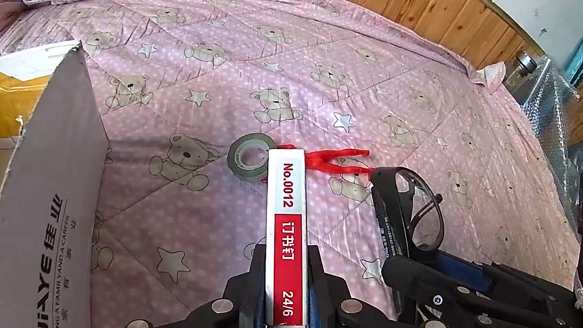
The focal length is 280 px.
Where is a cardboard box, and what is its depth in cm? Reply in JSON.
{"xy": [286, 247], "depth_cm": 9.6}
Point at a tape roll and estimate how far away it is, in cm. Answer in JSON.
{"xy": [254, 144], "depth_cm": 26.2}
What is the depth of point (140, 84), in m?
0.285
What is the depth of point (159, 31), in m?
0.342
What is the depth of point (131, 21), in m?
0.334
